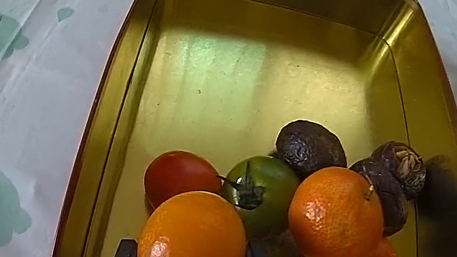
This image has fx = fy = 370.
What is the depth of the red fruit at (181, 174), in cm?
16.2
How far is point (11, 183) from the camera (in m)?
0.172
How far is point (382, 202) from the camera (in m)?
0.147
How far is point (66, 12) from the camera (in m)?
0.226
